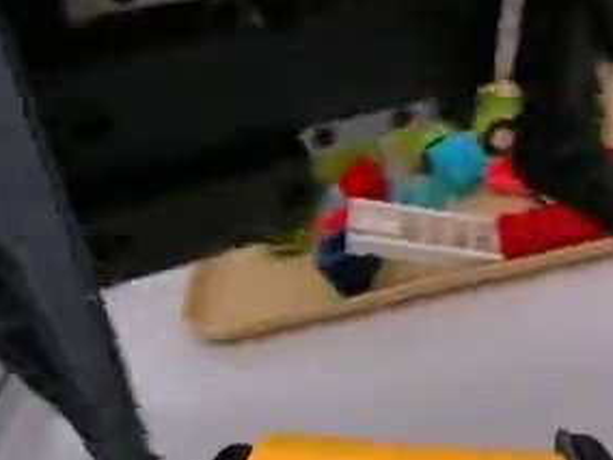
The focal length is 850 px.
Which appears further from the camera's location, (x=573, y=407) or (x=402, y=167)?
(x=402, y=167)

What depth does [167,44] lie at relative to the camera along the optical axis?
15.3 centimetres

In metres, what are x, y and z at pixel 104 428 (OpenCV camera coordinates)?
(-0.024, 0.024, 0.107)

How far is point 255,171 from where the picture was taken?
173mm

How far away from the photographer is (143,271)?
0.582 ft

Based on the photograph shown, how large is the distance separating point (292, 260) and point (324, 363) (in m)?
0.111

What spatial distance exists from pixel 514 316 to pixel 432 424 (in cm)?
8.8

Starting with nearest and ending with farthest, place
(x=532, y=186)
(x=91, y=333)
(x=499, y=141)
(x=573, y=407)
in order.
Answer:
1. (x=91, y=333)
2. (x=532, y=186)
3. (x=573, y=407)
4. (x=499, y=141)

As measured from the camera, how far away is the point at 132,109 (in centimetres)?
15.9

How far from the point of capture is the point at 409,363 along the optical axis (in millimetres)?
490

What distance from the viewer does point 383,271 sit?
551 millimetres

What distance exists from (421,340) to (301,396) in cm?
7.7

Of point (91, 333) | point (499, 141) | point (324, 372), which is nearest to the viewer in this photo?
point (91, 333)

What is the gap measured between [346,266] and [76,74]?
0.394 m

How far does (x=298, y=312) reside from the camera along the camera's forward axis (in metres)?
0.543

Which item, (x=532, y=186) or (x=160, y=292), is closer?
(x=532, y=186)

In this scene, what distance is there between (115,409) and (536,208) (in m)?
0.454

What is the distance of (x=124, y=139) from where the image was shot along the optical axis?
0.536ft

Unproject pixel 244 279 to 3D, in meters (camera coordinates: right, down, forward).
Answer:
(-0.041, 0.034, 0.604)

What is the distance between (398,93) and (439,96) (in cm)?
1.1

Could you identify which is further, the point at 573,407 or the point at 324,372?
the point at 324,372

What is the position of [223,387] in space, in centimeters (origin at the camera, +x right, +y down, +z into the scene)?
(-4.8, 9.4, 52.5)

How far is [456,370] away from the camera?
0.472 m
